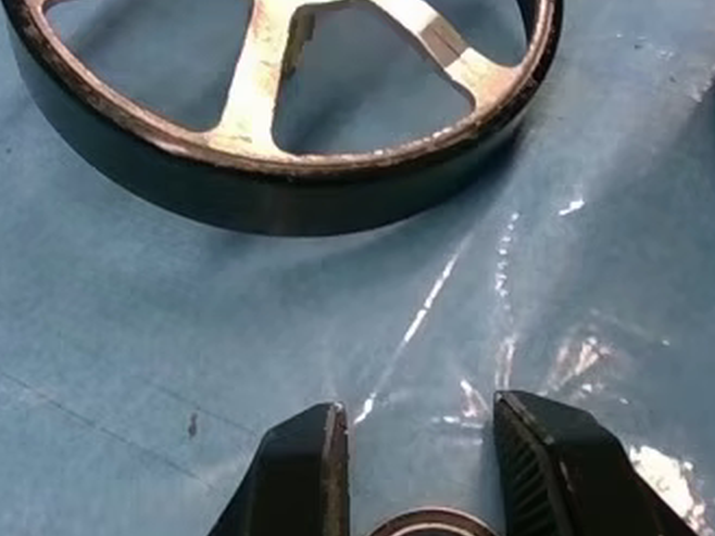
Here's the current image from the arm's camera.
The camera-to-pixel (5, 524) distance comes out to 10.0cm.
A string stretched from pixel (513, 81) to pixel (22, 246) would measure 7.5cm.
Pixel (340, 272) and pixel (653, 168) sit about 5.1cm from each other.
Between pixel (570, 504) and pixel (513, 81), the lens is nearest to pixel (570, 504).
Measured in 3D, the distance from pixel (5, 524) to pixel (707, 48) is 13.0cm.
